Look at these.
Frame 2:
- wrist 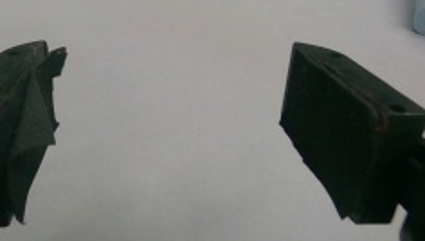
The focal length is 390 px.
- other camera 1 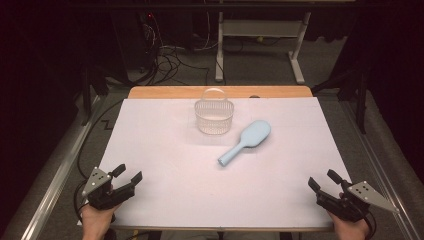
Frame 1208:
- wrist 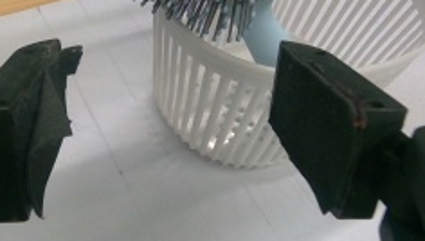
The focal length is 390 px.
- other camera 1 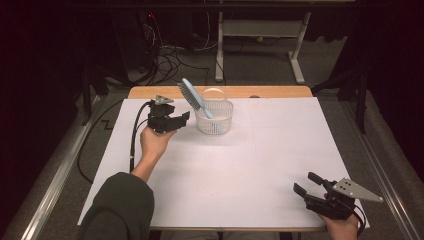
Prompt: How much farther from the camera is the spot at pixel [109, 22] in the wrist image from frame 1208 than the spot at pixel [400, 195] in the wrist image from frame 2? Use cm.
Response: 19.6 centimeters

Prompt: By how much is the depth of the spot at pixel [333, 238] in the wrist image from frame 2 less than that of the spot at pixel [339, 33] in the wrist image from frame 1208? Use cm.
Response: 9.3 centimeters

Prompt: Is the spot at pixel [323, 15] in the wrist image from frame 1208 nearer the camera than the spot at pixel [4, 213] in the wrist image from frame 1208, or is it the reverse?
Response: the spot at pixel [4, 213] in the wrist image from frame 1208

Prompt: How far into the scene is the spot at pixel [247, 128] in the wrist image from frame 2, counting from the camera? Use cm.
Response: 20.0 centimeters

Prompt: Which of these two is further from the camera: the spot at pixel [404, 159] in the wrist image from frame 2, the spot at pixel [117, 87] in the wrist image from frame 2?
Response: the spot at pixel [117, 87] in the wrist image from frame 2

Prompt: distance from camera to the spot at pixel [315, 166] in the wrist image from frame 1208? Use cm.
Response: 9.8 centimeters

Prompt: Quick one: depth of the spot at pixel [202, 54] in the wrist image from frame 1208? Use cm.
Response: 16.3 centimeters

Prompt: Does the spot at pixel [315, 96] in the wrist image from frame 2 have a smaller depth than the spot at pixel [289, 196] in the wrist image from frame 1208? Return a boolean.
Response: true

